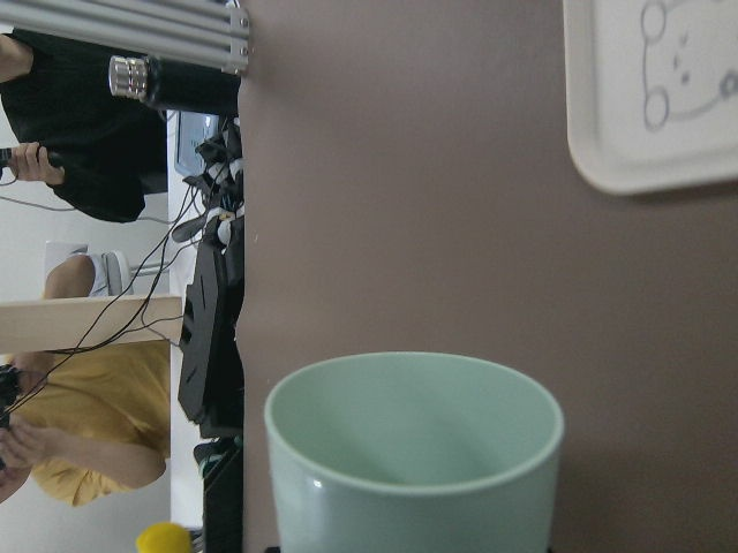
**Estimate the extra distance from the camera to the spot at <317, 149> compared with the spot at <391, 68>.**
9.9 cm

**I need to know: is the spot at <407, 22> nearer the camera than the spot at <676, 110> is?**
Nope

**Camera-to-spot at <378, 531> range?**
17.3 cm

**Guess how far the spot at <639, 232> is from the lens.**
24.4 cm

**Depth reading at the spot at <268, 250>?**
60.9 cm

